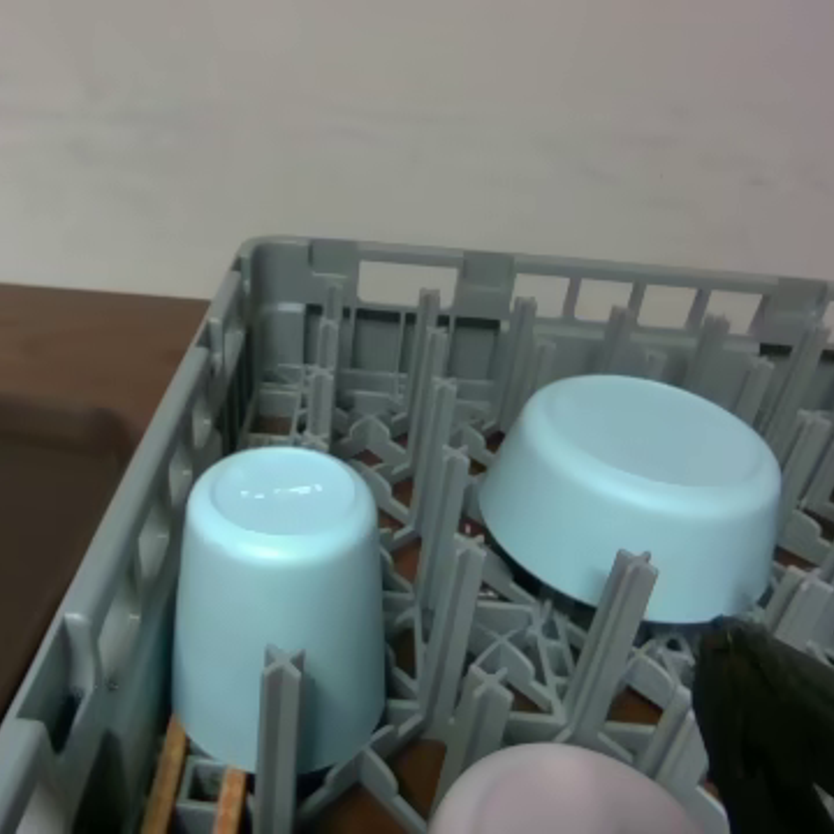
how far is the light blue cup at column 281, row 564 in front of gripper along the direction its pointing
=> 0.099 metres
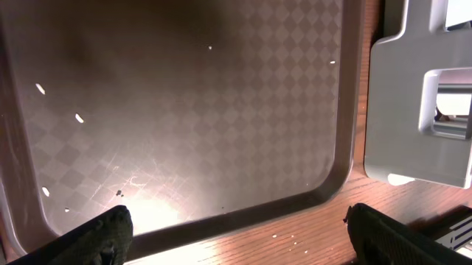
how far is the brown serving tray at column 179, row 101 in front of gripper along the direction its pointing
=> 0.111 metres
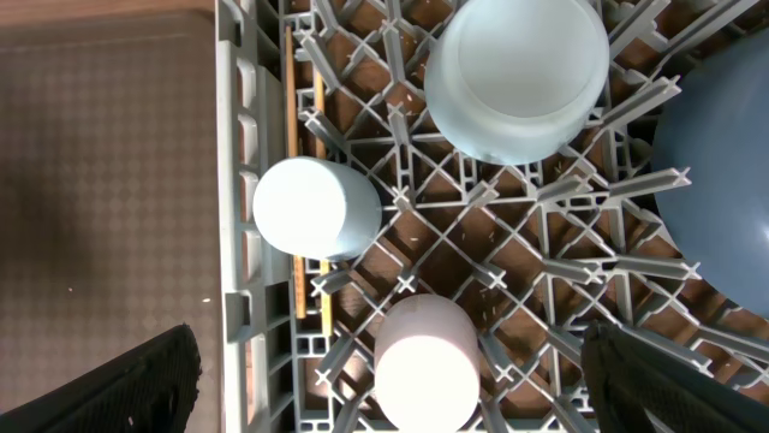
how far is the large grey pegged plastic crate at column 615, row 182 in front of gripper along the direction its pointing
=> 0.204 metres
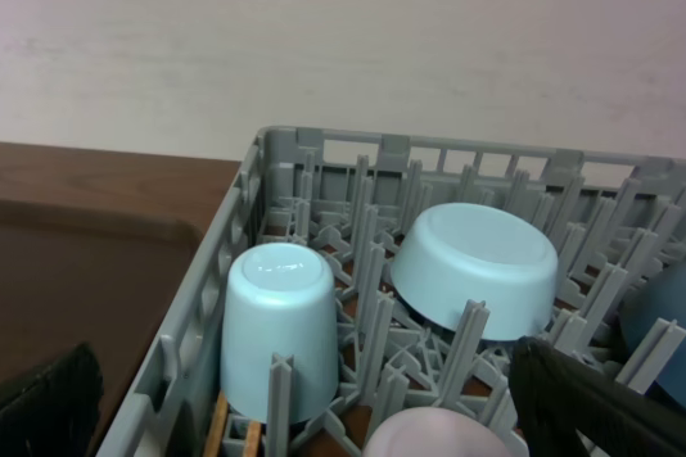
how far is the light blue cup at column 280, row 310 in front of gripper along the direction its pointing
=> 0.099 metres
